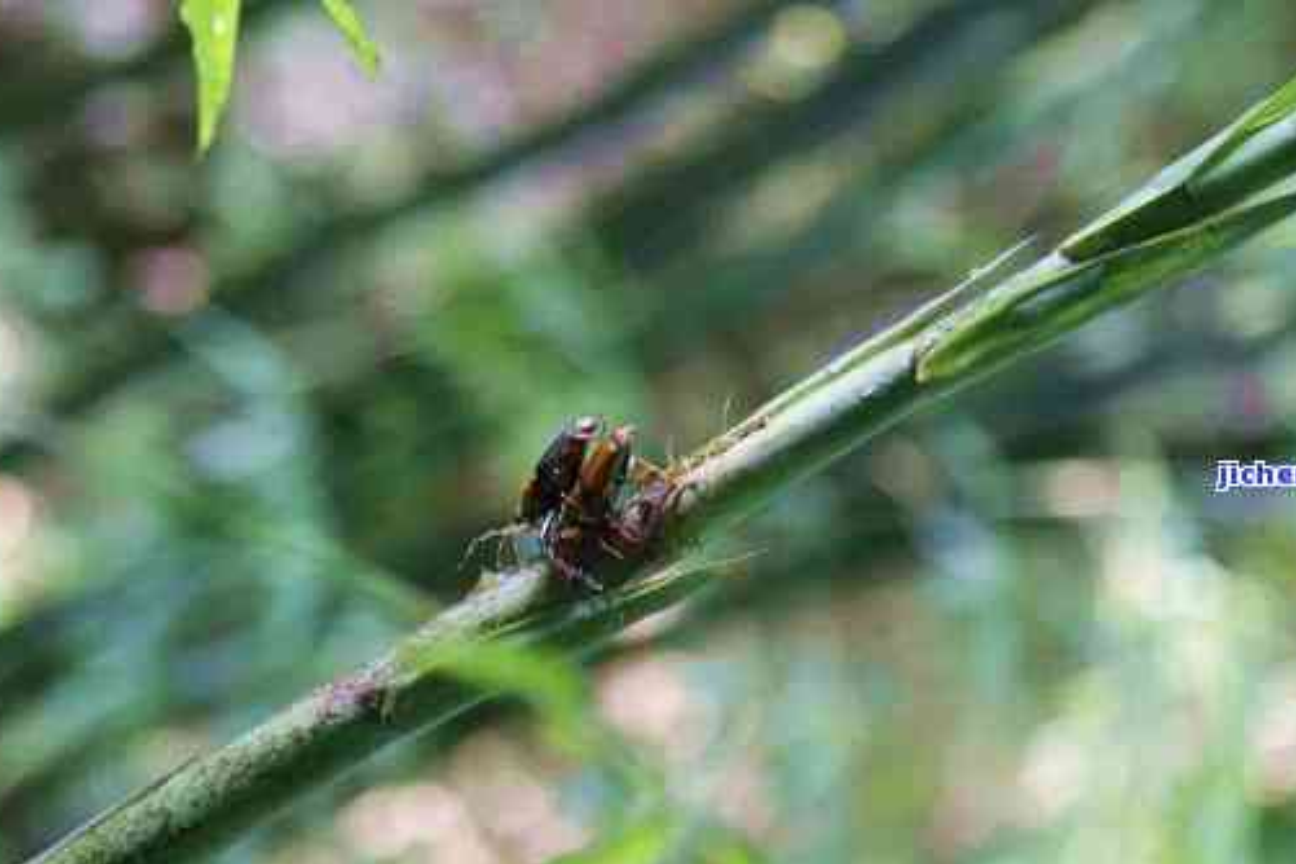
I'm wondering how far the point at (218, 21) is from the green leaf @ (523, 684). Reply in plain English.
Straight line: 5.9 cm.
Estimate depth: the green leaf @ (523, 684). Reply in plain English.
21.2 cm, roughly.
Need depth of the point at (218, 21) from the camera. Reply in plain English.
Somewhere near 22.5 cm.
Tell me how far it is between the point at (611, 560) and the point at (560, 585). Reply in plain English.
Looks like 0.7 cm.
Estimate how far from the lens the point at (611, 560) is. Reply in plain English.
Somewhere near 23.5 cm.
